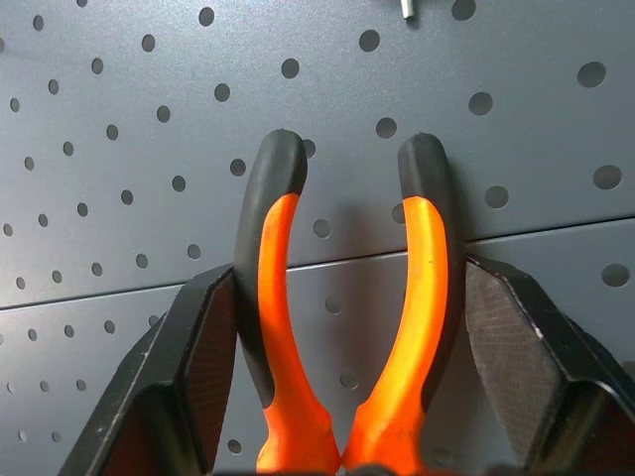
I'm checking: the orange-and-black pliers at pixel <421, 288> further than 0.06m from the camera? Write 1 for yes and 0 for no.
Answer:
1
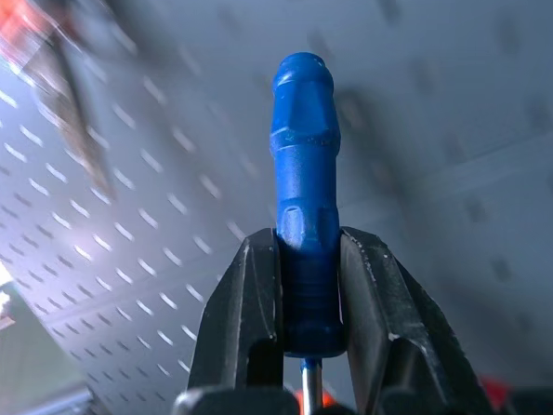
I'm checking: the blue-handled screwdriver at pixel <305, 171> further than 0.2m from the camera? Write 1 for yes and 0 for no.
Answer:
0
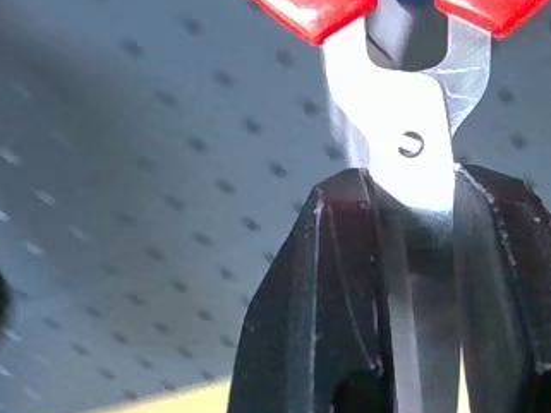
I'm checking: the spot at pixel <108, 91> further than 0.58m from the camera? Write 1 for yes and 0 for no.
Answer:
0
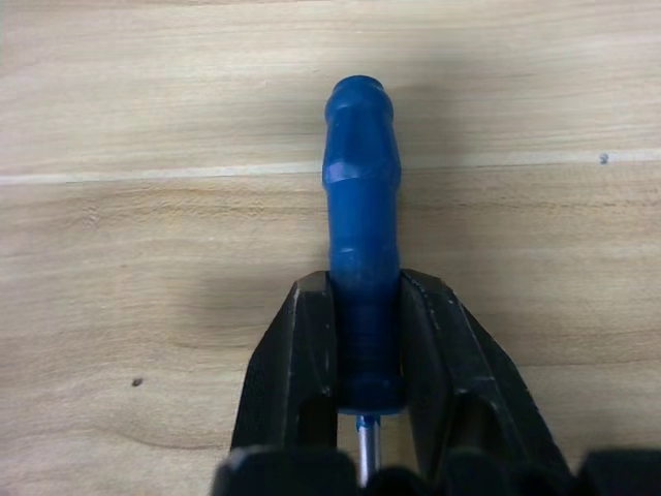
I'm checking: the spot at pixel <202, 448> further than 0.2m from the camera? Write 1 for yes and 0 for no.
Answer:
0
